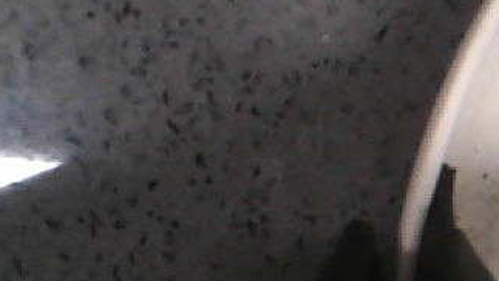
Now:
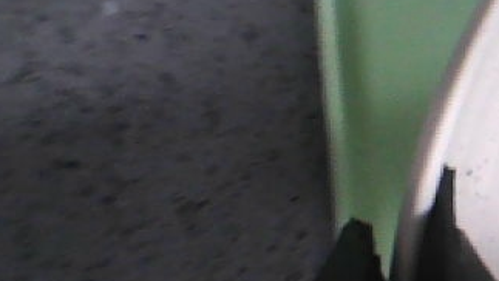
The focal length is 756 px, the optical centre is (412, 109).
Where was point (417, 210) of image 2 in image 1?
moved
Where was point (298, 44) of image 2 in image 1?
out of view
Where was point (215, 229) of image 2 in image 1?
out of view
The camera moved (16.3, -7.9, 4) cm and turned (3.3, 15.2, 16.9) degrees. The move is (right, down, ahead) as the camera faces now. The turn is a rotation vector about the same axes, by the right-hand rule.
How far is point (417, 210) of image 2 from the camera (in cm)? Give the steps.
In image 1: it moved, so can't triangulate
Depth ≈ 11.5 cm
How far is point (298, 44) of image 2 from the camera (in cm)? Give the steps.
In image 1: out of view, so can't triangulate
Depth ≈ 22.5 cm
